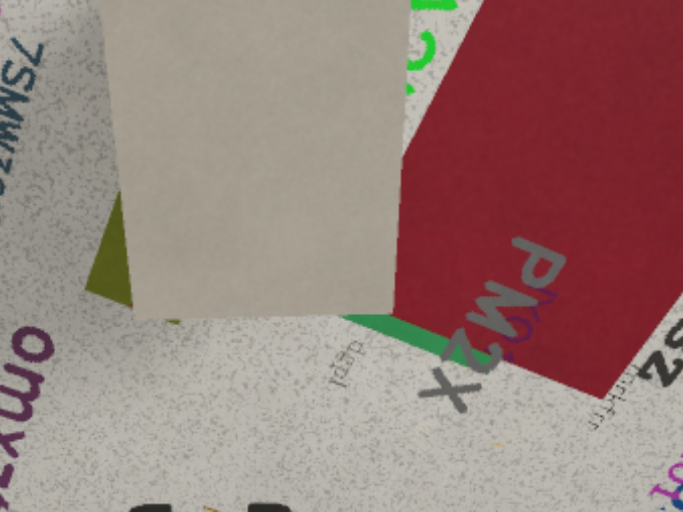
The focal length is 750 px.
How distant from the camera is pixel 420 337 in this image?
0.293m

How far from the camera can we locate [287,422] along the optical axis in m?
0.301

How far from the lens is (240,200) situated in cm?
17.0

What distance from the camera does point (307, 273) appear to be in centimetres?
17.8

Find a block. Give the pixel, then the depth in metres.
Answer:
[258, 119], 0.165 metres

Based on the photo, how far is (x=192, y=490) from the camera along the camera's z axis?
308mm

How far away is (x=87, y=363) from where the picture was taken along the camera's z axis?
0.283 m

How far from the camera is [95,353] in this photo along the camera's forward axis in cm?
28.1

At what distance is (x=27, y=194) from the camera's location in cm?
25.7
